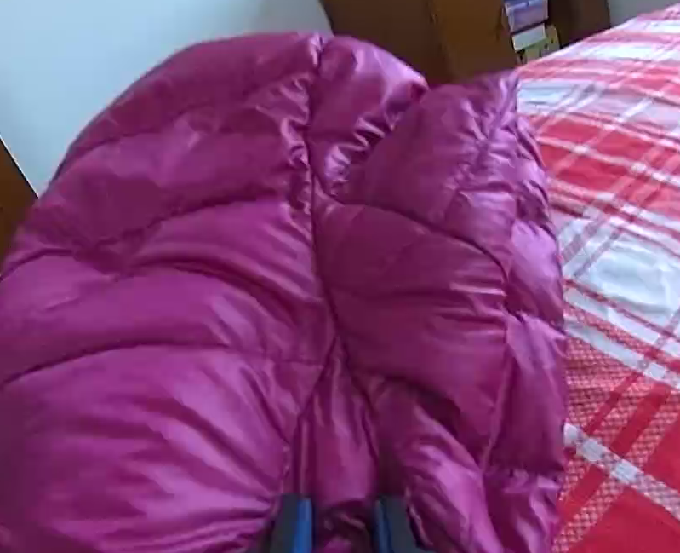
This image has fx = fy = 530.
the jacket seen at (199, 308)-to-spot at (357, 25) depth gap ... 155 centimetres.
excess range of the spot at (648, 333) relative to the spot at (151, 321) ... 5 centimetres.
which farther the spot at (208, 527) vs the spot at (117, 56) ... The spot at (117, 56).
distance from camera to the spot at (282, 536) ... 9 centimetres.
